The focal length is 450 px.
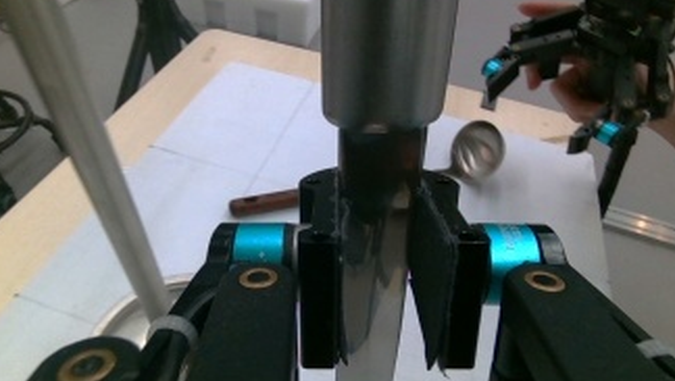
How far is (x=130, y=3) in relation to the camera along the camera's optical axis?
6.526 ft

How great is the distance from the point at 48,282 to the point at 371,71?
0.412 m

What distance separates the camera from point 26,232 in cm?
43.1

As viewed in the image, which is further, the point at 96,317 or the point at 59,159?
the point at 59,159

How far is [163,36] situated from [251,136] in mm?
1011

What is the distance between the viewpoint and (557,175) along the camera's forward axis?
0.540m

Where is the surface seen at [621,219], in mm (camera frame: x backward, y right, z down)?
(-1371, 859, 88)

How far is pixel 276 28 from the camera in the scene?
5.974ft

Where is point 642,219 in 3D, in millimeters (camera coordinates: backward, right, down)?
(-1378, 927, 88)

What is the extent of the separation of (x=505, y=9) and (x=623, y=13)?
6.895ft

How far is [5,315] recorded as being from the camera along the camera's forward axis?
363 millimetres

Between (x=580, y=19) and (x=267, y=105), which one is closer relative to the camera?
(x=580, y=19)

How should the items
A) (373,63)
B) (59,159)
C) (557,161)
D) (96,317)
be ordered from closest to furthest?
(373,63)
(96,317)
(557,161)
(59,159)

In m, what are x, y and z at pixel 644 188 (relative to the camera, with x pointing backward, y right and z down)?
(-1.475, 1.000, -0.007)

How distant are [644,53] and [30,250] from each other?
1.803 ft

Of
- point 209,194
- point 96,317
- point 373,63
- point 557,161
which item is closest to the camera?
point 373,63

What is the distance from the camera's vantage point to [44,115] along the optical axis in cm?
144.8

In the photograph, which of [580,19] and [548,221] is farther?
[548,221]

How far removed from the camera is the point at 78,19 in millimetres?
1858

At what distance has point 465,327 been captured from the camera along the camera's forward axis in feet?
0.256

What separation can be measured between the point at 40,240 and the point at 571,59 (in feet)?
1.708

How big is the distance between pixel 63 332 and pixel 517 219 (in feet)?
1.446

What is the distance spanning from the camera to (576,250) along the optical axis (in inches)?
18.34
